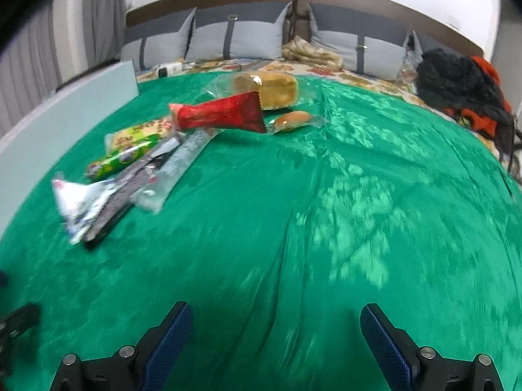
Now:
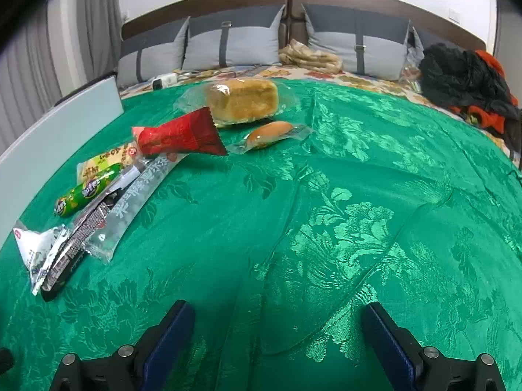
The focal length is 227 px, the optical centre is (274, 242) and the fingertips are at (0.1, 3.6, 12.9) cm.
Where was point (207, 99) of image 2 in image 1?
[236, 86]
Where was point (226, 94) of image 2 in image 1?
[258, 84]
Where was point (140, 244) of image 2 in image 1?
[189, 198]
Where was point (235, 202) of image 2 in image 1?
[271, 170]
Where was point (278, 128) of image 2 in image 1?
[300, 116]
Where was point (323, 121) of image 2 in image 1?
[334, 114]
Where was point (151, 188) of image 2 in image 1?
[192, 155]
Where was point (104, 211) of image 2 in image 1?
[151, 170]
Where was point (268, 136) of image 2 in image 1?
[293, 122]
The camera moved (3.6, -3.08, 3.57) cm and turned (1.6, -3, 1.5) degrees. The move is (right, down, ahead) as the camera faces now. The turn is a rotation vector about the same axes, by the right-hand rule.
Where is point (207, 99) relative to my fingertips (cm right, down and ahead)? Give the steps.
Match in image 1: (236, 86)
Lens distortion: too large to triangulate
Depth ≈ 20.2 cm
Right of the camera ≈ -7.3 cm
Down from the camera ≈ -15.5 cm
Offset = (right, down, depth) − fingertips = (-7.3, -15.5, 20.2) − (0.1, 3.6, 12.9) = (-7.4, -19.1, 7.3) cm
If I closed now, would that point be between the fingertips? no
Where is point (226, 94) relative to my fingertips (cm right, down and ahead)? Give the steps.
Match in image 1: (258, 84)
Lens distortion: too large to triangulate
Depth ≈ 19.3 cm
Right of the camera ≈ -5.0 cm
Down from the camera ≈ -15.2 cm
Offset = (right, down, depth) − fingertips = (-5.0, -15.2, 19.3) − (0.1, 3.6, 12.9) = (-5.1, -18.8, 6.4) cm
If I closed now, would that point be between the fingertips? no
